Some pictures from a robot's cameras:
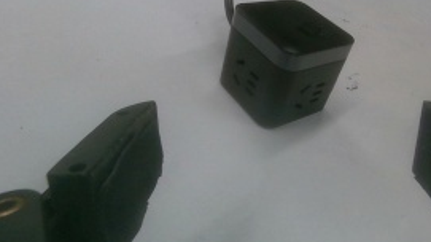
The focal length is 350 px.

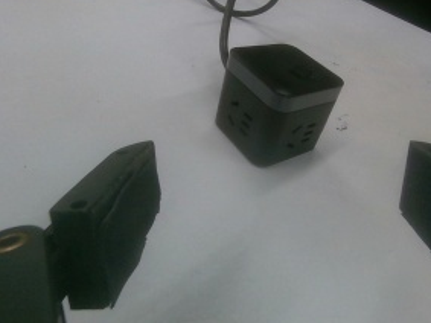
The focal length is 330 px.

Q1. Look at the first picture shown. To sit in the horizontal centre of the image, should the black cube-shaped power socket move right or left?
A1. left

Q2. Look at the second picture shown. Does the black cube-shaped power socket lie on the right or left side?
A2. right

